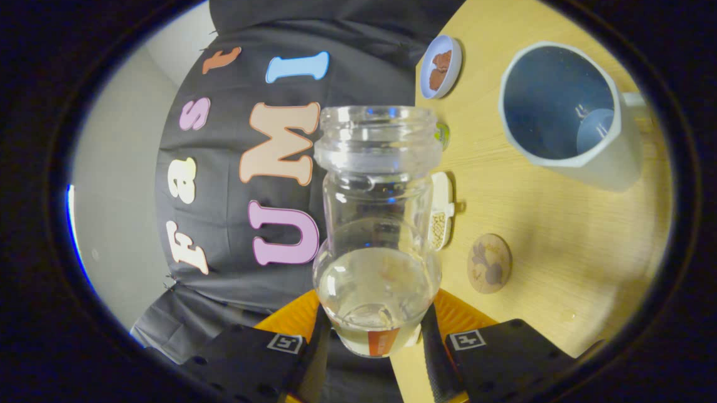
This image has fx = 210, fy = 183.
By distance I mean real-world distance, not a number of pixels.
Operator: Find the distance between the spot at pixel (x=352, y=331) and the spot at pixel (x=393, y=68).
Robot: 87.5 centimeters
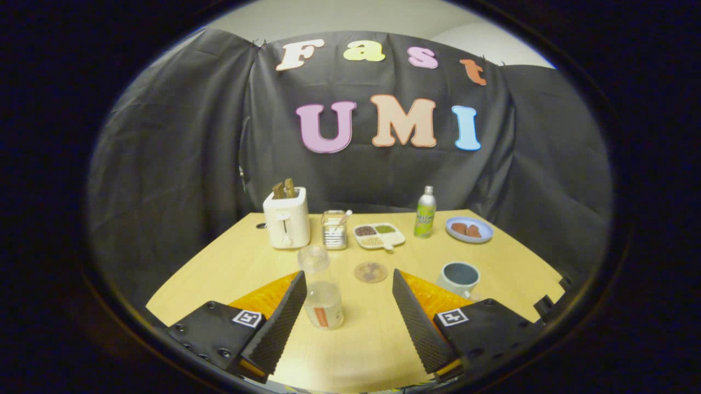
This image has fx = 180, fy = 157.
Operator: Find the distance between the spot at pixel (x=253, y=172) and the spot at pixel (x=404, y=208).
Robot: 83.5 centimeters
